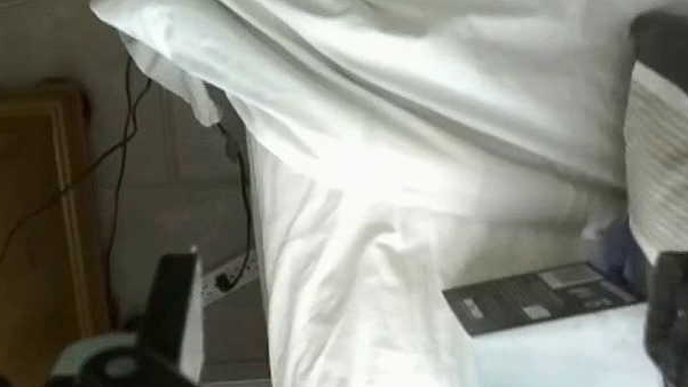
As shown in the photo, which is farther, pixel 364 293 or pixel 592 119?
pixel 364 293

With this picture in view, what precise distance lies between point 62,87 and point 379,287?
2.289 ft

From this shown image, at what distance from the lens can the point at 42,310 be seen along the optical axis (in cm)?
99.7

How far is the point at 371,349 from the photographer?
64.4cm

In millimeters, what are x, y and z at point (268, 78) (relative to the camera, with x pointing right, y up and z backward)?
(-52, 79, -572)

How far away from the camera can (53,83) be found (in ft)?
3.948

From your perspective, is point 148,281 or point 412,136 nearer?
point 412,136

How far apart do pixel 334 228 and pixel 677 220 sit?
25.2cm

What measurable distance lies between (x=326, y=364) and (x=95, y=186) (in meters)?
0.720

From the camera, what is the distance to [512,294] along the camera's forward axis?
56.9 centimetres

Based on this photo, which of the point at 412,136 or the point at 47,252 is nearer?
the point at 412,136

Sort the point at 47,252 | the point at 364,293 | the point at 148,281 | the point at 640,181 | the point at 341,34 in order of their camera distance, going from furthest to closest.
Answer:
the point at 148,281 > the point at 47,252 > the point at 364,293 > the point at 341,34 > the point at 640,181

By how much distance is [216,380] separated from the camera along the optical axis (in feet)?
4.444

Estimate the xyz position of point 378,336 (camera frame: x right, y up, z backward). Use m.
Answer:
(0.025, -0.108, -0.641)

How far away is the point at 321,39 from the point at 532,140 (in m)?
0.156

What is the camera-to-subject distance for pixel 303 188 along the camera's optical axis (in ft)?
2.109

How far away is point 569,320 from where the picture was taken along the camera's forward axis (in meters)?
0.510

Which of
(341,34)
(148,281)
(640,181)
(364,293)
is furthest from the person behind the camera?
(148,281)

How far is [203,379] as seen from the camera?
4.400 feet

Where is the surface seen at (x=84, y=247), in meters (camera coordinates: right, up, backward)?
(-0.384, -0.080, -1.210)

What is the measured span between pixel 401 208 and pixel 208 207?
0.725 metres

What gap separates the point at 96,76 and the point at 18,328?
1.584ft

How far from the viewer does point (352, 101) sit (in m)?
0.565
